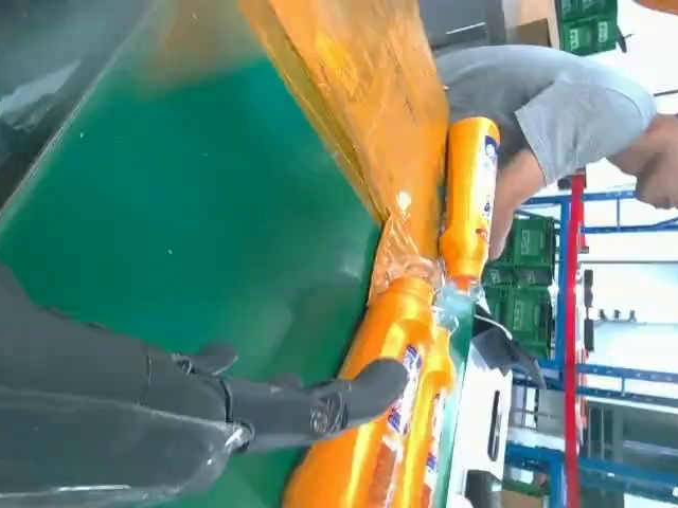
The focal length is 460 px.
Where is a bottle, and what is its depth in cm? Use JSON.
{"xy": [475, 138], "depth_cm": 69.8}
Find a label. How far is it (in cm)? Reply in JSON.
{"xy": [396, 422], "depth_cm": 39.6}
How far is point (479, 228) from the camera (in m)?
0.659
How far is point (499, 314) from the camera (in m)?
2.673
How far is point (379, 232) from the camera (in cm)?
53.2
